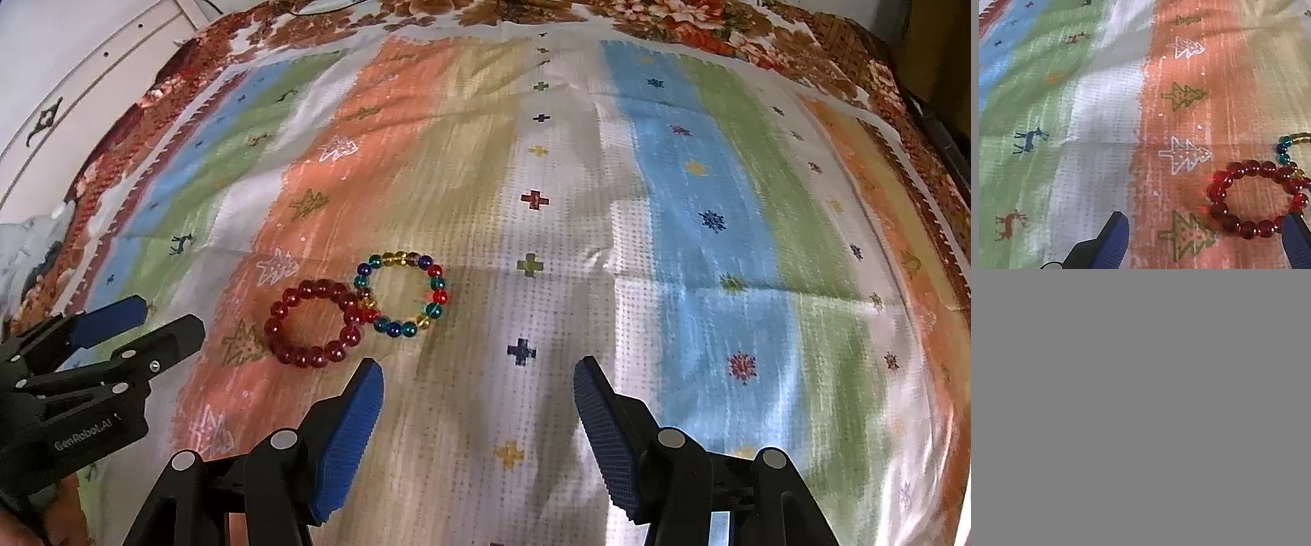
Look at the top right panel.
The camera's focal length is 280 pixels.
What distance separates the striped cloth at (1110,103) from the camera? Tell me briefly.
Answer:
I'd say 265 mm.
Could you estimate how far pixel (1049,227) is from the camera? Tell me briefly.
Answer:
Estimated at 197 mm.
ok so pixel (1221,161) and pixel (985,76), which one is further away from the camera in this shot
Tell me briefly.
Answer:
Pixel (985,76), it's more distant.
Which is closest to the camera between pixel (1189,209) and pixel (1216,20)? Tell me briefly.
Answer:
Pixel (1189,209) is closer to the camera.
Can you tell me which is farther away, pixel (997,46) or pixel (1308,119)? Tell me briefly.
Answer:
It would be pixel (997,46).
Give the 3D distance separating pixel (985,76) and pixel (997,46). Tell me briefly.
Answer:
approx 65 mm
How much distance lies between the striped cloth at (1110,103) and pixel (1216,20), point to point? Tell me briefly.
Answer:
I'd say 190 mm.
